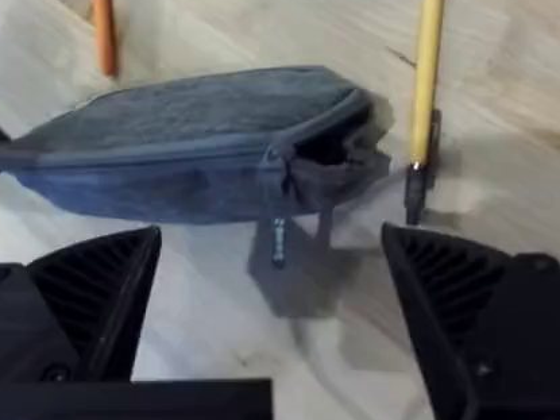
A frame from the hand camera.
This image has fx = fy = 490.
[request] which is nearer, the orange pen at [104, 14] or point [10, 250]
(A) the orange pen at [104, 14]
(B) point [10, 250]
[reply] A
[request] If I'm looking through this camera, how far away is point [417, 411]?
(A) 0.600 meters
(B) 1.239 meters
(C) 0.290 meters
(D) 0.140 meters
[reply] C
[request] What's the depth to point [335, 27]?
(A) 0.288 meters
(B) 0.142 meters
(C) 0.586 meters
(D) 1.193 meters
[reply] A
[request] how far away is the yellow pen at [428, 54] from the camera in this shot
(A) 0.168 meters
(B) 0.420 meters
(C) 0.107 meters
(D) 0.266 meters
[reply] D
[request] Tell me how far into the scene point [297, 234] sits, measured from the camera.
(A) 0.655 meters
(B) 0.305 meters
[reply] B
